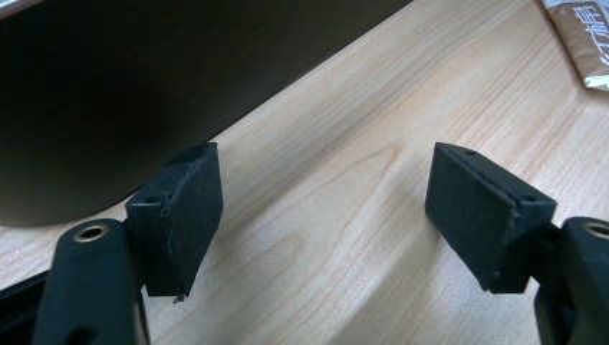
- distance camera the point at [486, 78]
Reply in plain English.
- Somewhere near 13.0 centimetres.
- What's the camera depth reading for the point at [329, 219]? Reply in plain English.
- Estimated at 10.2 centimetres.
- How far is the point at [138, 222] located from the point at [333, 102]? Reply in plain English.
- Approximately 8.3 centimetres.
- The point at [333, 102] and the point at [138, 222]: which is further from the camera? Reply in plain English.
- That would be the point at [333, 102].
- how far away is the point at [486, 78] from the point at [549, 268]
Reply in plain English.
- Just about 9.2 centimetres.
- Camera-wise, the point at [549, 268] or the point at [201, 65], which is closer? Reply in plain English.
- The nearer one is the point at [549, 268].
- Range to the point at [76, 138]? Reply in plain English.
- Approximately 7.4 centimetres.
